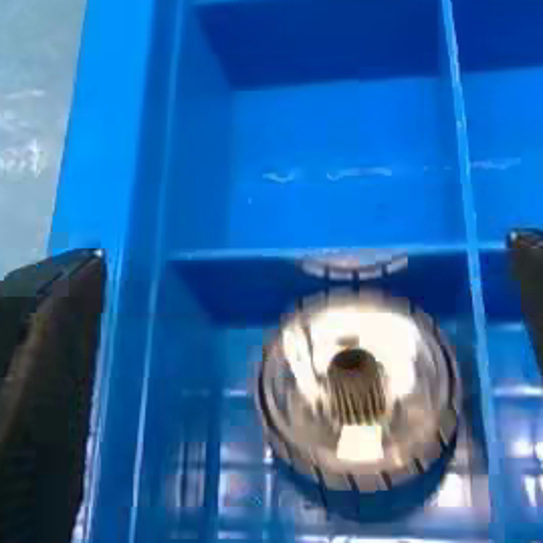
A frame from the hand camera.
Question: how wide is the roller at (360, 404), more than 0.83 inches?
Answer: yes

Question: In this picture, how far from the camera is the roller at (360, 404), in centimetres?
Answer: 14.0 centimetres

